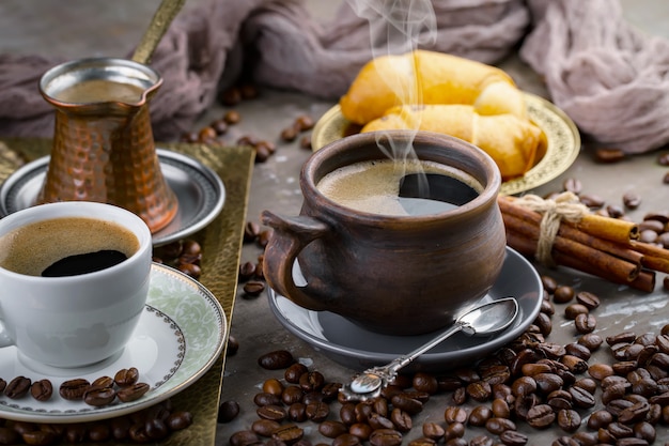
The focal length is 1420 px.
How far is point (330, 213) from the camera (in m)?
0.654
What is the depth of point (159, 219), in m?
0.801
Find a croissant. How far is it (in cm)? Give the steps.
Pixel: (429, 87)
Opposite edges: (349, 87), (514, 85)
Size in pixels = sqrt((514 - 349)^2 + (87 - 85)^2) = 165 px
Actual size ≈ 10.5 cm
Distance from the camera = focal length * actual size / size in pixels = 1420 * 10.5 / 165 = 90.4 cm
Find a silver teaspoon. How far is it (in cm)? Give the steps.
Pixel: (464, 323)
Opposite edges: (344, 396), (515, 302)
Size in pixels = sqrt((515 - 344)^2 + (396 - 302)^2) = 195 px
Actual size ≈ 9.4 cm
Distance from the camera = focal length * actual size / size in pixels = 1420 * 9.4 / 195 = 68.5 cm
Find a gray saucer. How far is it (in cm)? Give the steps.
Pixel: (393, 347)
Opposite edges: (293, 334), (539, 310)
Size in pixels = sqrt((539 - 293)^2 + (334 - 310)^2) = 247 px
Actual size ≈ 11.9 cm
Distance from the camera = focal length * actual size / size in pixels = 1420 * 11.9 / 247 = 68.4 cm
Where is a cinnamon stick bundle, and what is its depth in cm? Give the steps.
Pixel: (588, 245)
Opposite edges: (502, 217), (667, 271)
Size in pixels = sqrt((667 - 502)^2 + (271 - 217)^2) = 174 px
Actual size ≈ 9.4 cm
Distance from the camera = focal length * actual size / size in pixels = 1420 * 9.4 / 174 = 76.7 cm
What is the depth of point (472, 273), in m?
0.666
